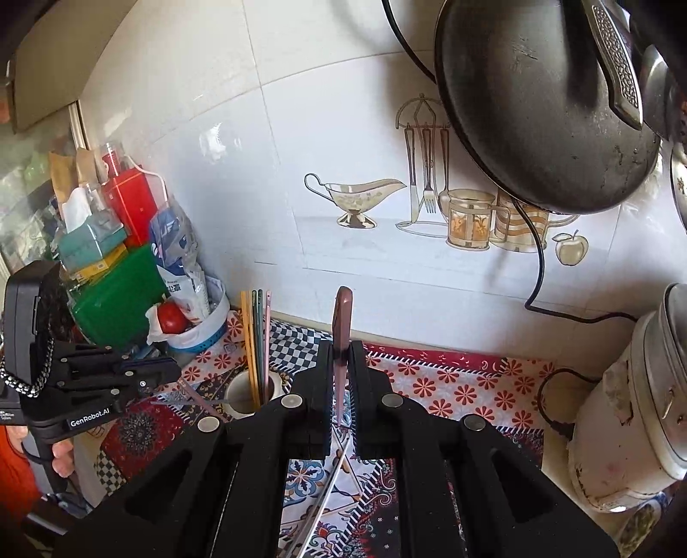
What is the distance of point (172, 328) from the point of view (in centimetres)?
48.0

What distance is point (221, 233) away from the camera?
48.4 cm

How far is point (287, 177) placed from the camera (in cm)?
34.3

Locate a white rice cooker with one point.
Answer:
(636,408)

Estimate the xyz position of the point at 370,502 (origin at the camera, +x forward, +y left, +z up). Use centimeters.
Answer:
(26.9, -4.8, -30.1)

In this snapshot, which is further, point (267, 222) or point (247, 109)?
point (267, 222)

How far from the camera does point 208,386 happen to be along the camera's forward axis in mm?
475

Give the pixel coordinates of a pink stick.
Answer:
(200,401)

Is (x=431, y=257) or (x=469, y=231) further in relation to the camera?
(x=431, y=257)

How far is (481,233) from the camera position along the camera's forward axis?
271 mm

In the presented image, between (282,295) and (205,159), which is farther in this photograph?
(282,295)

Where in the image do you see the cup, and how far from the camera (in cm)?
(234, 393), 36.5 cm

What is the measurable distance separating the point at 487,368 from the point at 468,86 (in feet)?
1.300

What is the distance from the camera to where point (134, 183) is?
46.3 centimetres

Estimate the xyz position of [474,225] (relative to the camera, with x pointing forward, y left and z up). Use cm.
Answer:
(27.0, -16.0, 6.6)

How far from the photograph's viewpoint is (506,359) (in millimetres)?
350

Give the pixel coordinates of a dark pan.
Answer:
(537, 107)

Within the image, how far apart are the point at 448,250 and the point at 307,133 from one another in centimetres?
22.8

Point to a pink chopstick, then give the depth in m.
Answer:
[268, 329], 0.365 m

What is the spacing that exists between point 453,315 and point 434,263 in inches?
3.65

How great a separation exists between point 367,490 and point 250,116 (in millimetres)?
543

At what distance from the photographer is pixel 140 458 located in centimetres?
33.2
